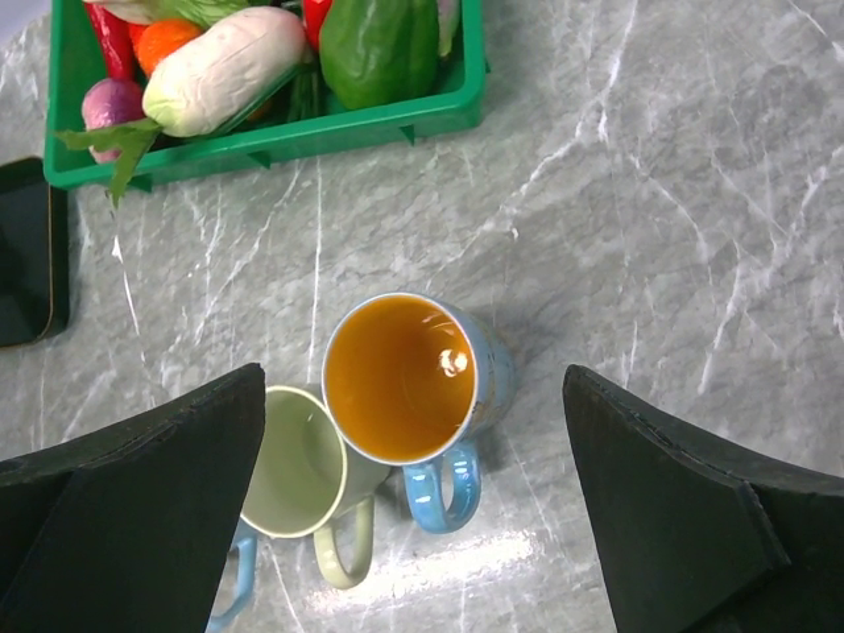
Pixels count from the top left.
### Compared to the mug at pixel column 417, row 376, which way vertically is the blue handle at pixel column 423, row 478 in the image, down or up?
down

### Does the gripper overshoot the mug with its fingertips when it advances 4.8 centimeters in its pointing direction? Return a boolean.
false

